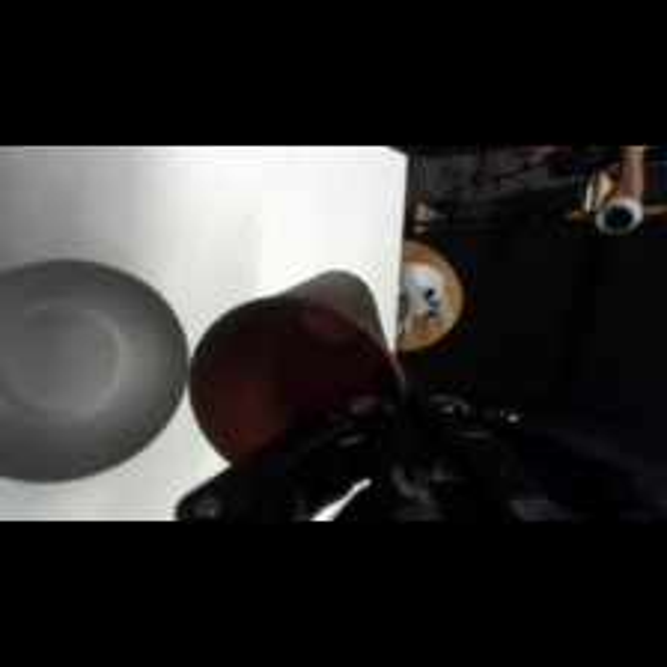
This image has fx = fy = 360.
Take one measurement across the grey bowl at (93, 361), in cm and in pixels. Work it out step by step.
Real span ≈ 16.5 cm
Edges: (93, 266), (93, 471)
Span in pixels = 471 - 266 = 205 px
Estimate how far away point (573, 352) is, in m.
0.685
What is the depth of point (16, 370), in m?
0.289
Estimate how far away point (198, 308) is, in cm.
39.0
